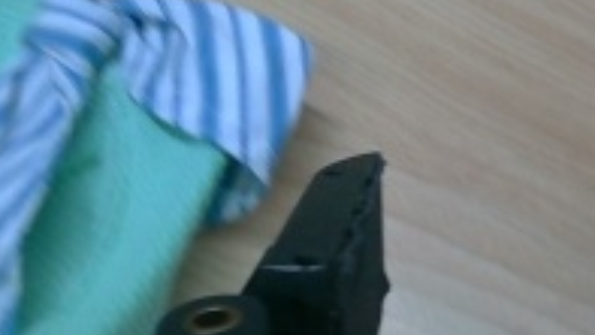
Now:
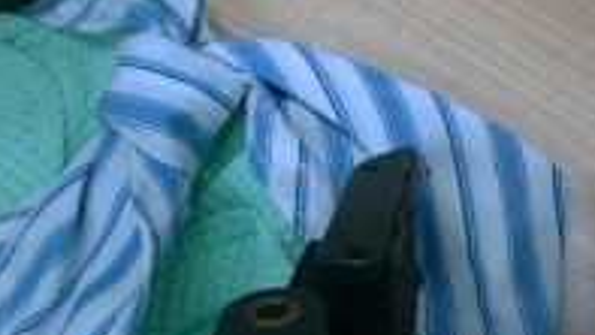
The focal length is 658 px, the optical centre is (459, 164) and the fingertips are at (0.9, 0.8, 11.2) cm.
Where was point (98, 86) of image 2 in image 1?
[15, 21]
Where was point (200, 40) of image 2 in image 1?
out of view
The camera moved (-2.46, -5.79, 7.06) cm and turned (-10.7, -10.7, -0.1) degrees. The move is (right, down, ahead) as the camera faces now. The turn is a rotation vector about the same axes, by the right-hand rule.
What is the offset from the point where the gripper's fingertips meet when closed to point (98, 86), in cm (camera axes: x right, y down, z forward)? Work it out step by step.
In image 1: (15, 21)
Lens distortion: small
With the camera's turn undone = (15, 21) rotated by (10.7, 10.7, 0.1) degrees = (157, -94)
Disparity in y = -94 − 86 = -180 px
Pixels from centre = -94 − 164 = -258 px
Depth = (focal length × move down − pixels from centre × move ahead) ÷ disparity = (658 × (-5.79) − (-258) × 7.06) ÷ (-180) = (-3809.82 − (-1821.48)) ÷ (-180) = -1988.34 ÷ (-180) = 11.0 cm
Right of the camera = (x − centre x) × depth ÷ focal length = (98 − 459) × 11.0 ÷ 658 = -6.0 cm
Down from the camera = (y − centre y) × depth ÷ focal length = (86 − 164) × 11.0 ÷ 658 = -1.3 cm
Offset = (right, down, depth) − fingertips = (-6.0, -1.3, 11.0) − (0.9, 0.8, 11.2) = (-6.9, -2.1, -0.2) cm
Would the fingertips close on that exact spot? no
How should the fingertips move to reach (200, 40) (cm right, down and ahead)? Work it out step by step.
In image 1: out of view, so can't triangulate
Depth by eye ≈ 12.2 cm
Right of the camera = (x − centre x) × depth ÷ focal length = (200 − 459) × 12.2 ÷ 658 = -4.8 cm
Down from the camera = (y − centre y) × depth ÷ focal length = (40 − 164) × 12.2 ÷ 658 = -2.3 cm
Offset = (right, down, depth) − fingertips = (-4.8, -2.3, 12.2) − (0.9, 0.8, 11.2) = (-5.7, -3.1, 1.0) cm
Would the fingertips close on that exact spot? no
